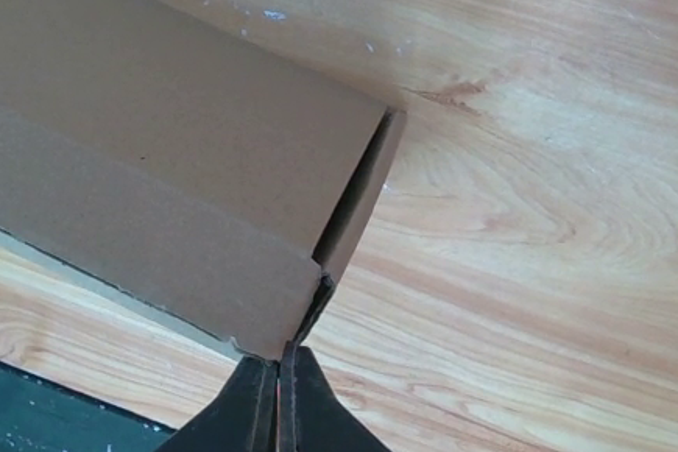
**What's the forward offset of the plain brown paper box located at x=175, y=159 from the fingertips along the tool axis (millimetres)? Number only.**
42

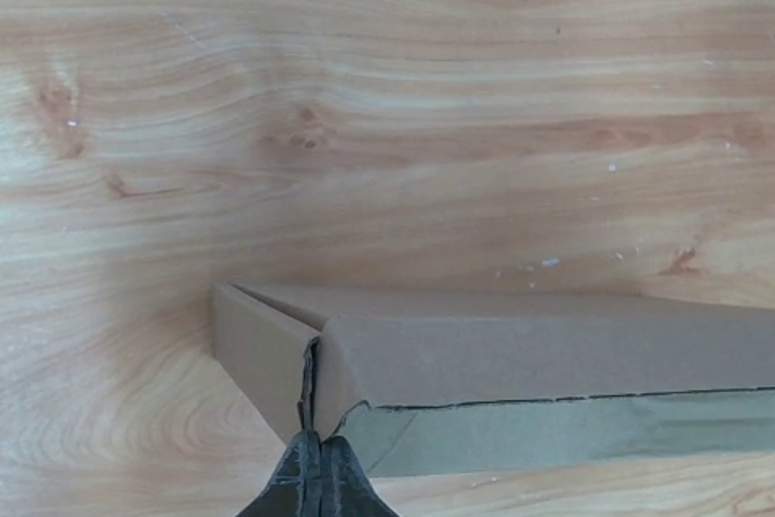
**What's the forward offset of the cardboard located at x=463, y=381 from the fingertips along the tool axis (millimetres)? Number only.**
8

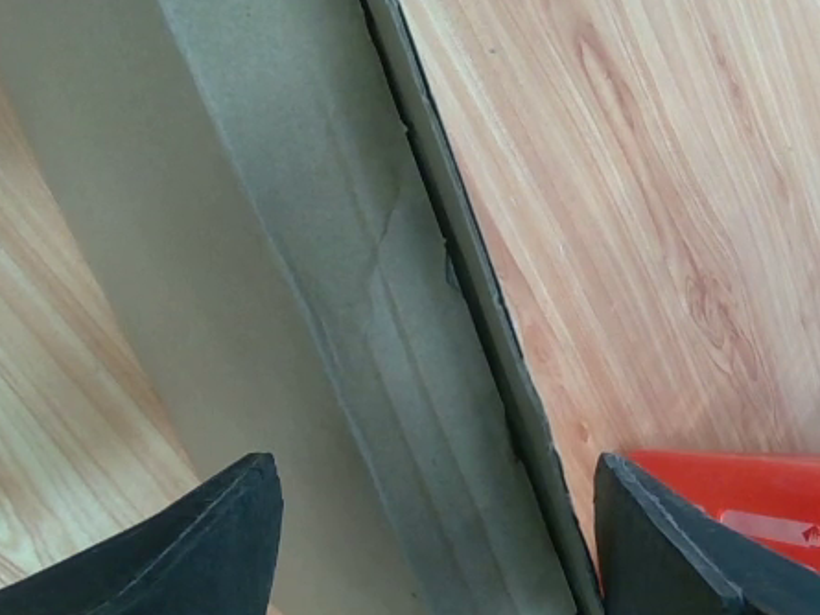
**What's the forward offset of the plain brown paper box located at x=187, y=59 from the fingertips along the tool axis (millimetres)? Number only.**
25

